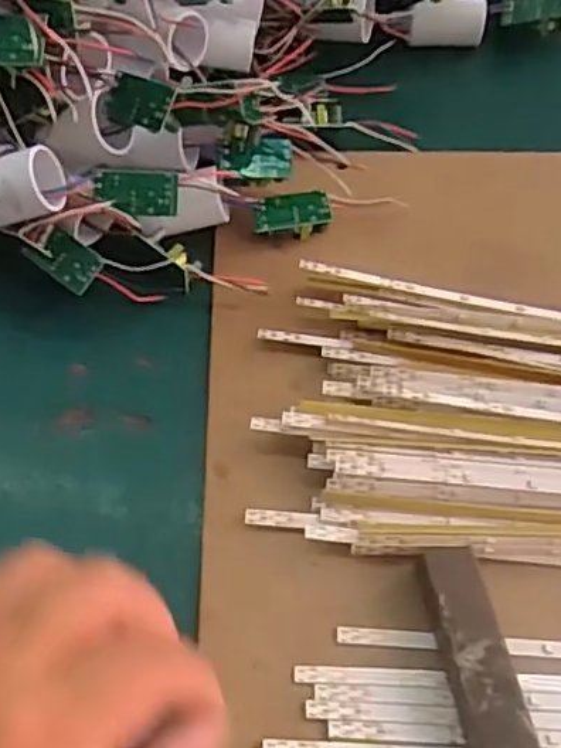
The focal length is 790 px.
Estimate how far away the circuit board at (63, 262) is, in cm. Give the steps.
Edges: (24, 244), (87, 290)
Physical size ≈ 3.7 cm
Size in the image = √((87 - 24)² + (290 - 244)²) = 78 px
Depth = focal length × physical size / size in the image = 790 × 3.7 / 78 = 37.5 cm
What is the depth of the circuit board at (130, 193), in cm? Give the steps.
Edges: (93, 191), (177, 195)
Physical size ≈ 3.8 cm
Size in the image = √((177 - 93)² + (195 - 191)²) = 84 px
Depth = focal length × physical size / size in the image = 790 × 3.8 / 84 = 35.7 cm
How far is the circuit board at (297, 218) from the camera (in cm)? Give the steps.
Edges: (253, 221), (332, 211)
Physical size ≈ 4.0 cm
Size in the image = √((332 - 253)² + (221 - 211)²) = 80 px
Depth = focal length × physical size / size in the image = 790 × 4.0 / 80 = 39.5 cm
